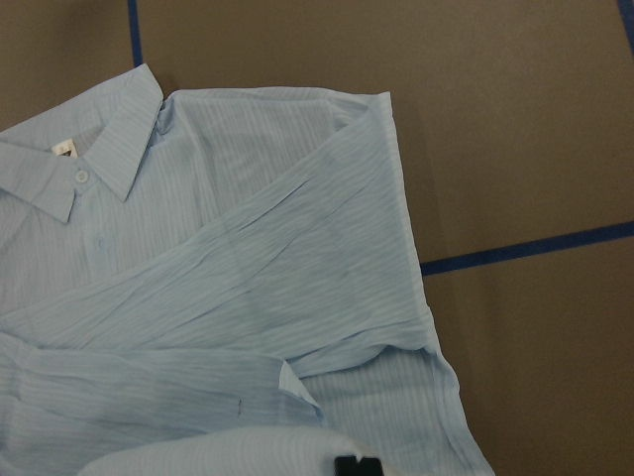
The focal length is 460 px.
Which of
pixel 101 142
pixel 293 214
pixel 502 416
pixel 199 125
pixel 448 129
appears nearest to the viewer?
pixel 502 416

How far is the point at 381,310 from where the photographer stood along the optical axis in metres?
0.337

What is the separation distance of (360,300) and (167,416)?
190mm

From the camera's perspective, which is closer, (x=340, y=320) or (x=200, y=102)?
(x=340, y=320)

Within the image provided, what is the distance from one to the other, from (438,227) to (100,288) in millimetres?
300

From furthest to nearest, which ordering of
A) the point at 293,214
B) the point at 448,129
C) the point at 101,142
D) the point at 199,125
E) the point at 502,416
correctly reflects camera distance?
the point at 101,142 > the point at 199,125 > the point at 293,214 > the point at 448,129 > the point at 502,416

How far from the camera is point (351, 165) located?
364 millimetres

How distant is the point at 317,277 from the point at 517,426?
0.575 ft

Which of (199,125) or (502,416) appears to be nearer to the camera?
(502,416)

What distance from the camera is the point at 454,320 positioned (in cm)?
33.3

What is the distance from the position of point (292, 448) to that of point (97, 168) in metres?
0.348

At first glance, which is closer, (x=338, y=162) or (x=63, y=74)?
(x=338, y=162)

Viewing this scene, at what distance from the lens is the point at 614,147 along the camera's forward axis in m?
0.319

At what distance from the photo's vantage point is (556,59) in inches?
13.26

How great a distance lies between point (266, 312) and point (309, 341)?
0.042 metres

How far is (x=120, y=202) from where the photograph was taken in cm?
42.1

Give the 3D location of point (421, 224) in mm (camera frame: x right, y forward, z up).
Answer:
(78, 347, 9)

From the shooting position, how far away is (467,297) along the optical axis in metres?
0.332

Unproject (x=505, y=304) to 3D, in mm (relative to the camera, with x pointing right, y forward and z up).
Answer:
(133, 325, -48)

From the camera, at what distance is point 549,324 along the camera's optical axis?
12.44 inches

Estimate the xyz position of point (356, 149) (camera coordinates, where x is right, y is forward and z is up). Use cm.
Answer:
(3.0, 36.4, 6.9)

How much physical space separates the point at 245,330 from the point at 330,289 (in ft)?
0.258

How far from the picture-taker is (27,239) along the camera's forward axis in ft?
1.455
